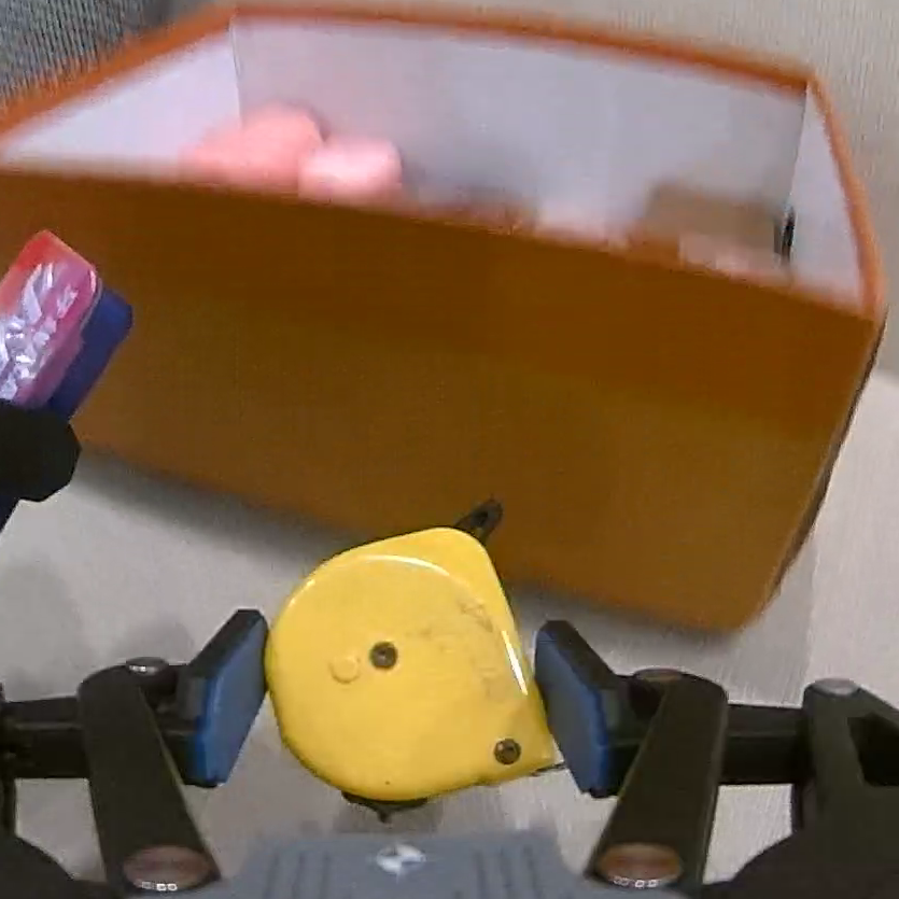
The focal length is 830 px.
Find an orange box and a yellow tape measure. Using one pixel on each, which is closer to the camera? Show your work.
Orange box: at (419, 387), depth ~ 21.4 cm
Yellow tape measure: at (407, 666), depth ~ 12.5 cm
Comparison: 12.5 < 21.4
Closer: yellow tape measure
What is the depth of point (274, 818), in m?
0.207
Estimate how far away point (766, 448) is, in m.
0.185
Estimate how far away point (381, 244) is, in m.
0.189
